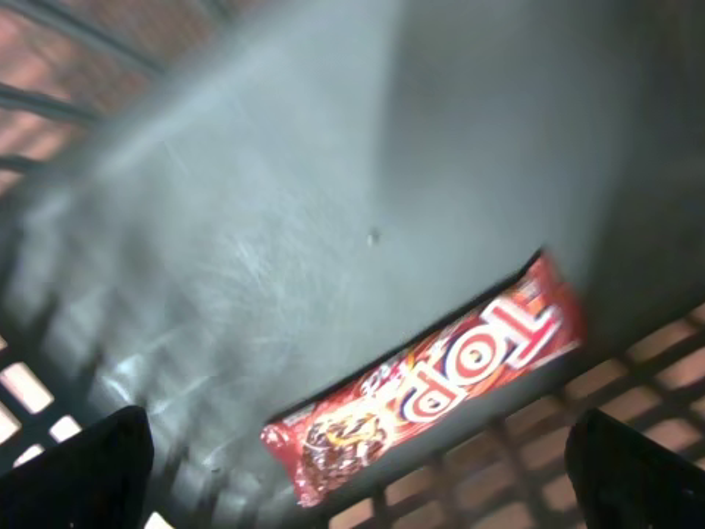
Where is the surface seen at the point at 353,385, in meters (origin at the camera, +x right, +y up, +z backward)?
(0.000, -0.063, -0.248)

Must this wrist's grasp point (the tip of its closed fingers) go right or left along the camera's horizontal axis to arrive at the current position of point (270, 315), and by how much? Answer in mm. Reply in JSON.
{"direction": "left", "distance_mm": 42}

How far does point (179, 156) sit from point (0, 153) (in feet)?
0.23

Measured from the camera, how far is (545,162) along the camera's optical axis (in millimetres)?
229

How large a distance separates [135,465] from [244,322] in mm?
161

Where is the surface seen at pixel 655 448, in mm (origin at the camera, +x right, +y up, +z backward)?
(47, -29, -73)

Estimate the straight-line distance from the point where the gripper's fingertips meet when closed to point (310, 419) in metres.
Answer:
0.17

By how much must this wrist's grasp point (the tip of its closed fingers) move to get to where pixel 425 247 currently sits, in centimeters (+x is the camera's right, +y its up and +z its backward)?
(3.7, 4.2, -14.4)

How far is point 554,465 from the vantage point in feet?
0.68

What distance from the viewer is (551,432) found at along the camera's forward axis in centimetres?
22.3

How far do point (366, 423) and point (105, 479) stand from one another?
18.0 cm

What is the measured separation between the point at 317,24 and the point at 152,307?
0.16 m

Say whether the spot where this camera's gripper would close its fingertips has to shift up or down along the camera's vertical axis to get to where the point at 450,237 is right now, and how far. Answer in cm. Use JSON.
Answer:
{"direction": "up", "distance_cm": 4.7}

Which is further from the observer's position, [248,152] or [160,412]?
[160,412]

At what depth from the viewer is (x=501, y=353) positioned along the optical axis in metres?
0.23

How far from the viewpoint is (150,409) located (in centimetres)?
26.2

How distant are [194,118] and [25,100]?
0.239 feet

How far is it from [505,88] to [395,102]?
52 millimetres

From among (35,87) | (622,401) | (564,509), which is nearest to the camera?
(35,87)

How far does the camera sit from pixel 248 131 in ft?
0.74

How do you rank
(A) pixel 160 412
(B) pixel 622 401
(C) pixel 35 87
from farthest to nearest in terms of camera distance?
(A) pixel 160 412
(B) pixel 622 401
(C) pixel 35 87

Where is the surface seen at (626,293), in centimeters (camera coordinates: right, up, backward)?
(13.9, -1.4, -23.9)

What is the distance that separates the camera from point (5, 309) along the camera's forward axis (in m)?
0.24

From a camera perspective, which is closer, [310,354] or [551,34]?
[551,34]

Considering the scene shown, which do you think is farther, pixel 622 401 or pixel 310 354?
pixel 310 354

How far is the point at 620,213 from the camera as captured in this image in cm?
23.3

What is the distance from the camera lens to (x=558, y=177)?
0.756 feet
